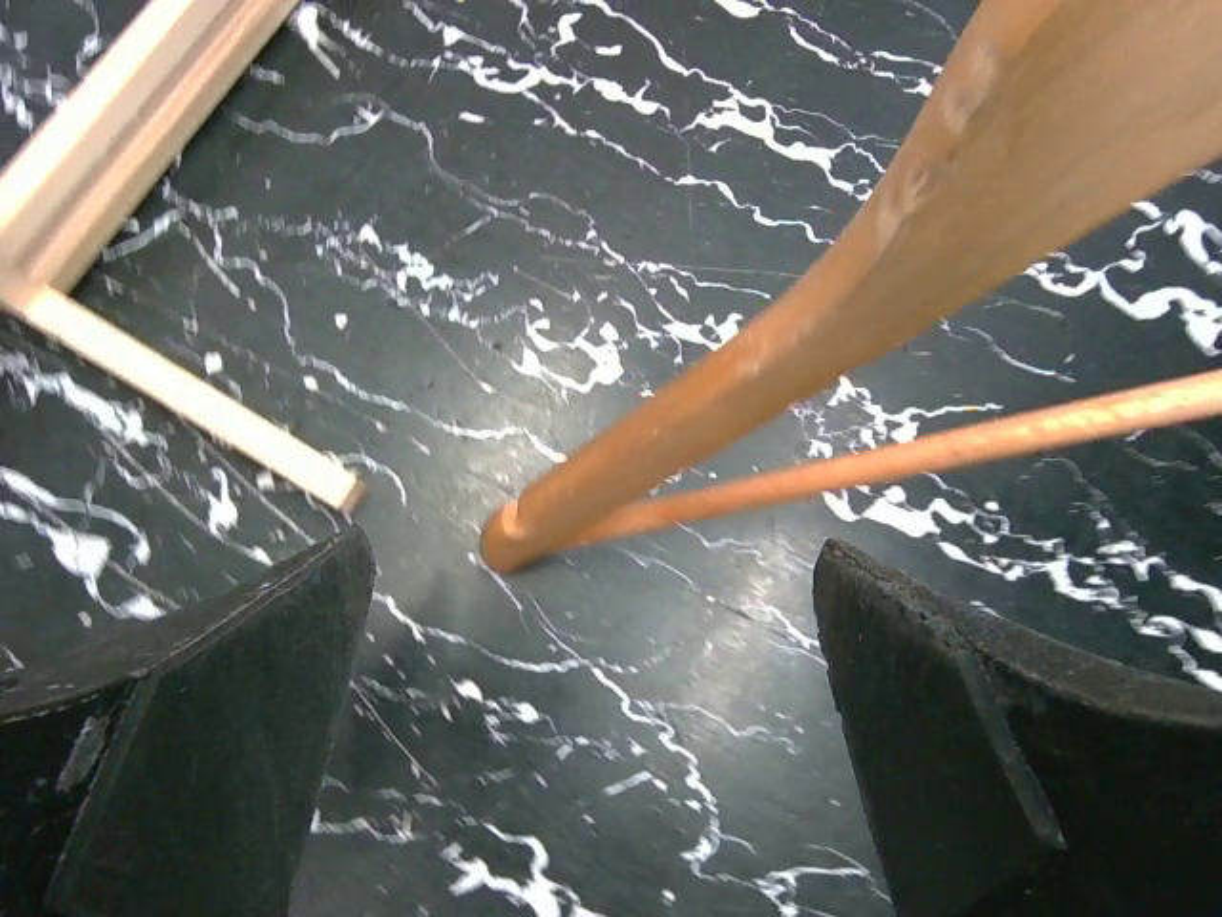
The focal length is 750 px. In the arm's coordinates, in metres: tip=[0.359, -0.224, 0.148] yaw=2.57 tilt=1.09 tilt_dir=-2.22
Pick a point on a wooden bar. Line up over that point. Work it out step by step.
Wooden bar: at (1066, 109)
Spot straight below the gripper: (539, 589)
Error right in the image ≈ 0.044 m
Error up in the image ≈ 0.045 m
Image right, in the arm's axes = (cos(yaw), sin(yaw)) = (cos(2.57), sin(2.57)) = (-0.841, 0.541)
Image up, in the arm's axes = (-sin(yaw), cos(yaw)) = (-0.541, -0.841)
Move = error right × image right + error up × image up = 0.044 × (-0.841, 0.541) + 0.045 × (-0.541, -0.841) = (-0.061, -0.014) m
New position = tip + move = (0.359, -0.224) + (-0.061, -0.014) = (0.298, -0.238) m
Length of the move = √((-0.061)² + (-0.014)²) = 0.063 m
Lined up before moving (within 0.02 m)? 0.063 ≥ 0.02, so no
